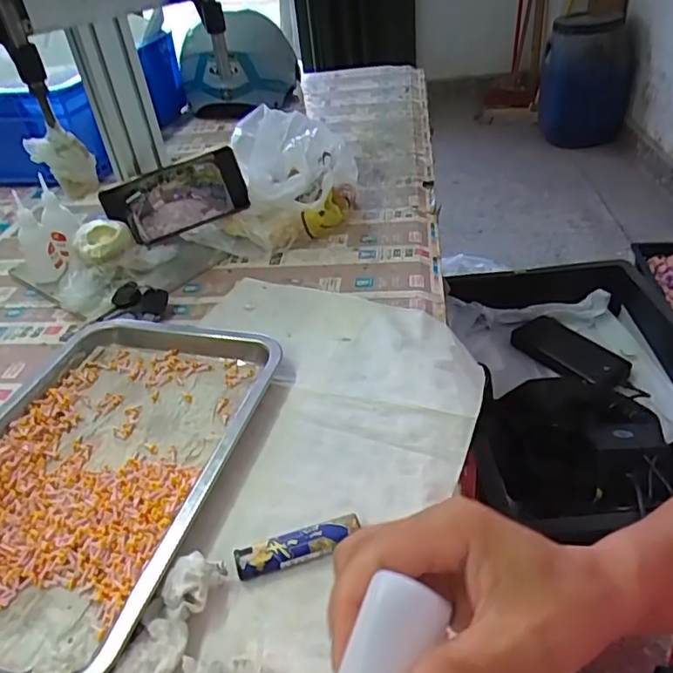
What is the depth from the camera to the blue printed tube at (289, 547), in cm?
35.9
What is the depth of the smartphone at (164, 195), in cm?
69.1
